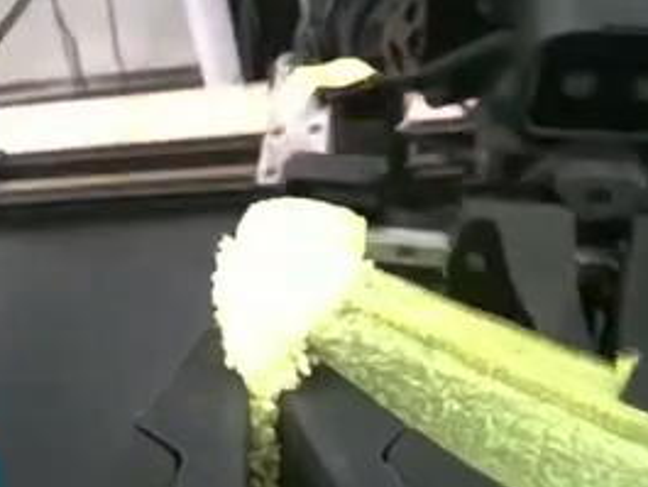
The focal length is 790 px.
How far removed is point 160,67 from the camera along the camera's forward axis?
2.651 meters

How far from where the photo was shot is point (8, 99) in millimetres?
2667

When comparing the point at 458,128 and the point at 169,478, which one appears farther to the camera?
the point at 458,128

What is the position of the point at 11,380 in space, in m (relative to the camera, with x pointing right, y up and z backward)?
(-0.207, -0.092, -0.500)

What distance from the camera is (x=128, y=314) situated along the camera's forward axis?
1.752 feet

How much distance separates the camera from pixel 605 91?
0.777 feet

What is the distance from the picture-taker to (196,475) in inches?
2.54

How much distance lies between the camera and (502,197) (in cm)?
24.3

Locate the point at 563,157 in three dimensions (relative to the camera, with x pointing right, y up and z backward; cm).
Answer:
(6.9, 2.5, -25.1)

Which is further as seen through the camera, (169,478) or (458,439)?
(458,439)

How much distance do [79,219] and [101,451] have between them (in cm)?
23.2

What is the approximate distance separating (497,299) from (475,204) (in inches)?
1.07

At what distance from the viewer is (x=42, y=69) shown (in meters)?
2.787

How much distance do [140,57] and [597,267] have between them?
2.660 m

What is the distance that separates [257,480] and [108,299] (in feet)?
1.582

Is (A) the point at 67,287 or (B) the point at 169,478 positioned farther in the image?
(A) the point at 67,287

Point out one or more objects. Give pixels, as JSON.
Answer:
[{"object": "lime green towel", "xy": [289, 282]}]

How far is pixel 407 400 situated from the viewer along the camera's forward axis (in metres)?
0.102
